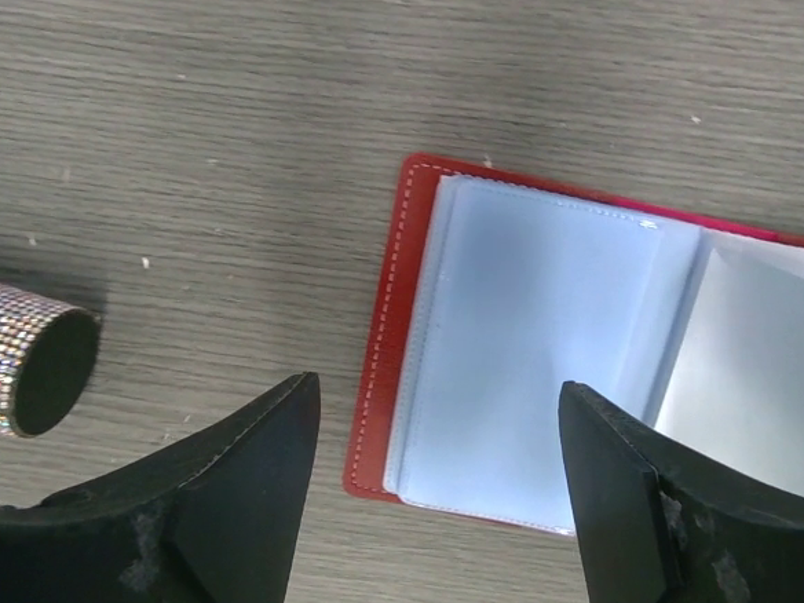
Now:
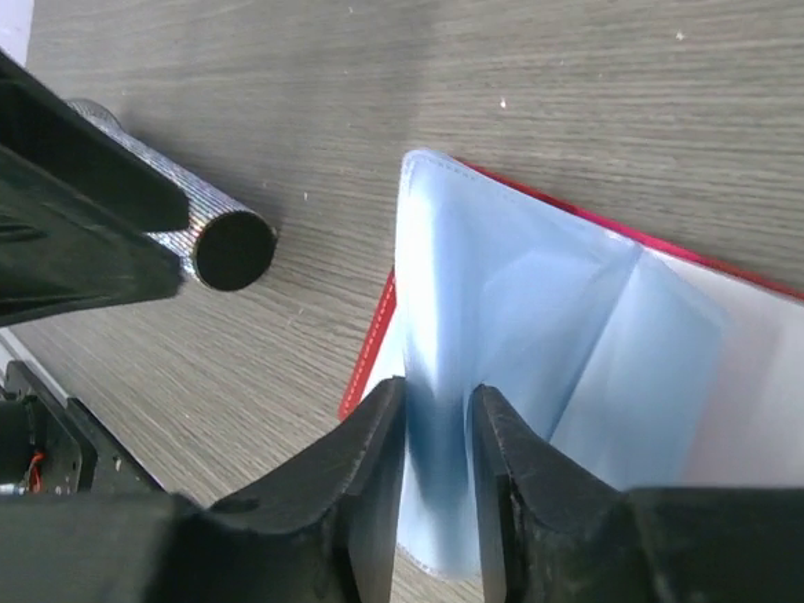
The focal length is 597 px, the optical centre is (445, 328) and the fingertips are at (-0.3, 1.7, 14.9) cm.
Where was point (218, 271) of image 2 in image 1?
[40, 407]
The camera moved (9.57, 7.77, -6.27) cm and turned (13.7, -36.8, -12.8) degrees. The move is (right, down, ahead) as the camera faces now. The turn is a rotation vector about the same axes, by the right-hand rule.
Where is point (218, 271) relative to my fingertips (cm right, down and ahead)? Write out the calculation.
Match in image 1: (40, 407)
Lens distortion: small
Without the rotation = (40, 407) rotated by (-13.7, 36.8, 12.8) degrees = (444, 493)
Disparity in x = 444 − 218 = 226 px
Pixels from centre = 444 − 445 = -1 px
Depth = (focal length × move right − pixels from centre × move ahead) / disparity = (597 × 9.57 − (-1) × (-6.27)) / 226 = (5713.29 − 6.27) / 226 = 5707.02 / 226 = 25.3 cm
Right of the camera = (x − centre x) × depth / focal length = (218 − 445) × 25.3 / 597 = -9.6 cm
Down from the camera = (y − centre y) × depth / focal length = (271 − 328) × 25.3 / 597 = -2.4 cm
From the fingertips = (right, down, depth) − fingertips = (-9.6, -2.4, 25.3) − (-0.3, 1.7, 14.9) = (-9.3, -4.1, 10.4) cm
Would the fingertips close on that exact spot? no
